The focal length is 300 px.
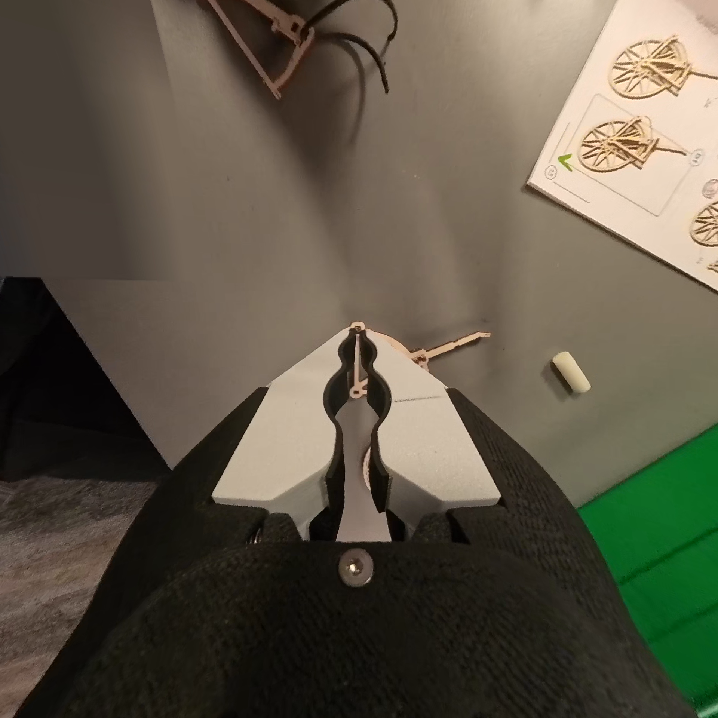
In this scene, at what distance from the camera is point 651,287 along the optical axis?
173 mm

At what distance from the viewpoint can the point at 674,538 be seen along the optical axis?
17.6 cm

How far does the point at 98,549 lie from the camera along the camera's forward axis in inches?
40.48

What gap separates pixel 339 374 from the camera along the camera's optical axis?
0.335ft

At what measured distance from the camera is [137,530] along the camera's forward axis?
0.059 metres

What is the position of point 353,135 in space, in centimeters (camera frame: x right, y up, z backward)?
(-0.2, 10.2, -13.7)

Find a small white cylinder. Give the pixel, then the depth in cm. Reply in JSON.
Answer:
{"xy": [570, 371], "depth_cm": 17.7}

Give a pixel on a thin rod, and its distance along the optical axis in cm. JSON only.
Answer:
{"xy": [454, 347], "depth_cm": 17.1}

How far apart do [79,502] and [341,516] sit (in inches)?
47.54

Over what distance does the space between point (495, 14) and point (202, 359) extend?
0.681ft

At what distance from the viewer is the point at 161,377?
0.164m

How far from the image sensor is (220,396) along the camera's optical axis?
0.561ft

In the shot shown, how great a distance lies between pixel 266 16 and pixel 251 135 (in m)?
0.040

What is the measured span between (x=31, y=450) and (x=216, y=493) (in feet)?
1.044

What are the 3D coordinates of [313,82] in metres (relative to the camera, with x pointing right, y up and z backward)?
(-0.019, 0.119, -0.130)

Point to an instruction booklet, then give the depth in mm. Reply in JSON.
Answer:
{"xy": [629, 128], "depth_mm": 145}

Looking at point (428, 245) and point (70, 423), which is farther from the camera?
point (70, 423)

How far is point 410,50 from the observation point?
129 millimetres

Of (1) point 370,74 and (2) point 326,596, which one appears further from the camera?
(1) point 370,74

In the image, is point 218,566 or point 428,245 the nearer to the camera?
point 218,566
